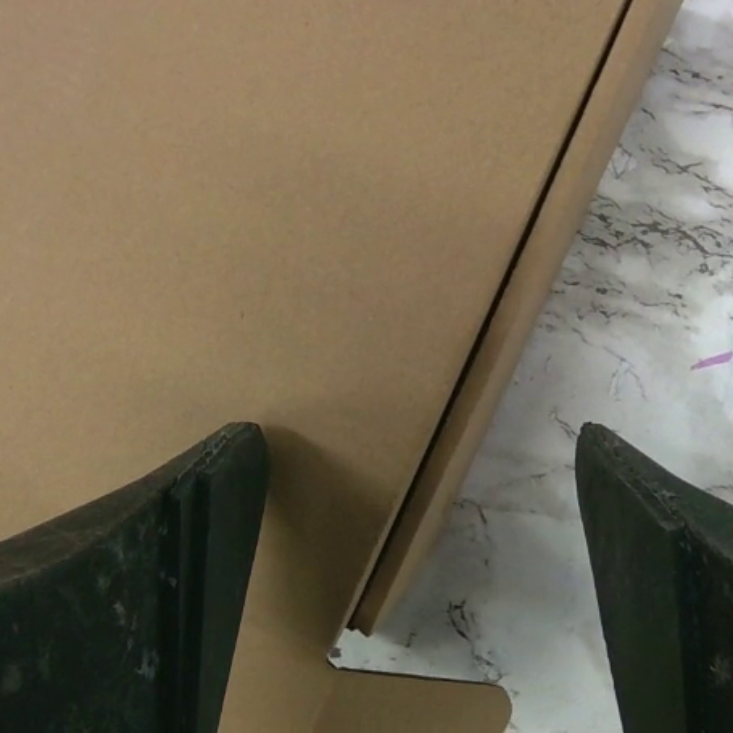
> What advance is still needed to bring the fingertips level with the box at (176, 194)?
(a) 0.024 m (b) 0.012 m (c) 0.050 m (d) 0.006 m
(c) 0.050 m
> How far must I translate sideways so my jaws align with the box at (176, 194)?
(a) right: 0.057 m (b) left: 0.057 m
(b) left: 0.057 m
